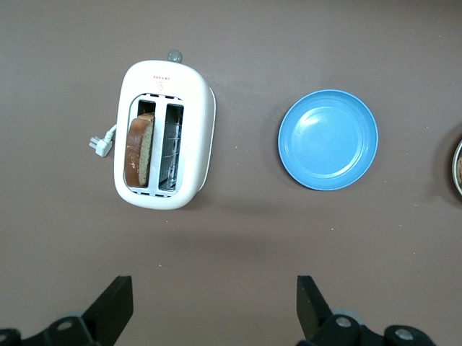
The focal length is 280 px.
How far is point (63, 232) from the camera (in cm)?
59.2
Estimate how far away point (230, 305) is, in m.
0.617
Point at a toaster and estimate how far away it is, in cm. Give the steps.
Pixel: (167, 100)
Edges: (154, 208), (173, 62)
Size in the image = sqrt((173 - 154)**2 + (208 - 62)**2) = 147 px
Actual size ~ 21.5 cm
Distance = focal length * actual size / size in the image = 280 * 21.5 / 147 = 41.0 cm
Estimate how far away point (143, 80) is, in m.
0.391
